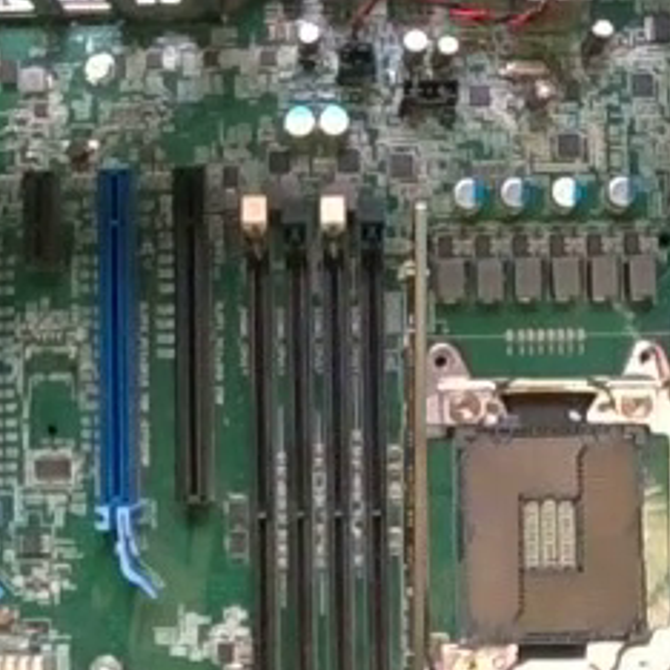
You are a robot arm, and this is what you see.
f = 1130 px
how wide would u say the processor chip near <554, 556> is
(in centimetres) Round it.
5 cm
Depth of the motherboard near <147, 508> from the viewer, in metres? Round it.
0.31 m
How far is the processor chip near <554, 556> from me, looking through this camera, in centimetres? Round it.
31 cm
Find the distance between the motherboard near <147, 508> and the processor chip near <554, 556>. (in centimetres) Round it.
11 cm
